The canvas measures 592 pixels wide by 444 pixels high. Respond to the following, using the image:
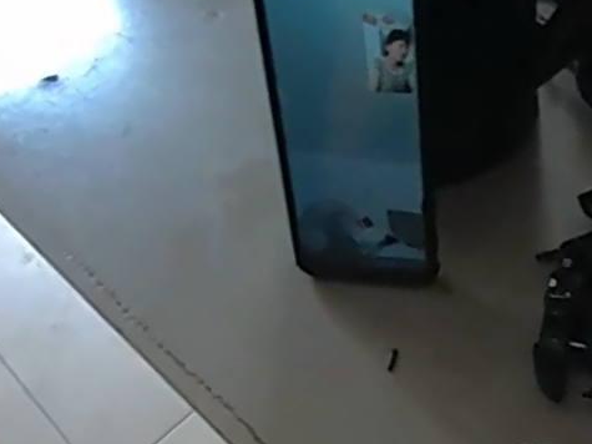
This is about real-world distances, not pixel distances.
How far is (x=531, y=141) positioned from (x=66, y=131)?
0.33 meters

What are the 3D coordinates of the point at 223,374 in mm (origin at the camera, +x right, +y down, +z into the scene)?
(-37, 80, 424)

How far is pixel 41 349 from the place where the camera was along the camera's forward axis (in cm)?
120.8

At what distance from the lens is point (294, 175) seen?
0.41 m

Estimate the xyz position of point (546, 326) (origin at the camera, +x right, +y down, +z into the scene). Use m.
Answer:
(0.122, 0.051, 0.374)

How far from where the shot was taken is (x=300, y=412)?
1.306ft

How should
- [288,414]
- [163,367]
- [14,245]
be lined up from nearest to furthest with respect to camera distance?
[288,414], [163,367], [14,245]

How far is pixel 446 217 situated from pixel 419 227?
0.06 meters

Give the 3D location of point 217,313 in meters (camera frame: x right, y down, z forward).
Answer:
(-0.043, 0.052, 0.456)

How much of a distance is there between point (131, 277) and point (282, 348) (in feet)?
0.38

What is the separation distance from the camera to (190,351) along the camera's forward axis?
44.2 centimetres

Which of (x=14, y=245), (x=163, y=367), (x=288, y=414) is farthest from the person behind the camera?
(x=14, y=245)

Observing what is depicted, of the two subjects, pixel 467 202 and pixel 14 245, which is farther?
pixel 14 245

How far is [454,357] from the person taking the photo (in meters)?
0.40

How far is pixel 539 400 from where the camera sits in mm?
362

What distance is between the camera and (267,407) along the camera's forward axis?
0.41 m

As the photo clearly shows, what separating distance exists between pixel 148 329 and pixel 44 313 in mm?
851

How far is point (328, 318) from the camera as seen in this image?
16.96 inches

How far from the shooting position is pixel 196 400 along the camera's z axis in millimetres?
416

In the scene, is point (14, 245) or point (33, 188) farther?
point (14, 245)

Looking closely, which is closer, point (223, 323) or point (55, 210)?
point (223, 323)

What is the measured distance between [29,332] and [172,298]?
2.748 ft

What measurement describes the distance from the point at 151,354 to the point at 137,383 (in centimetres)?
69.7
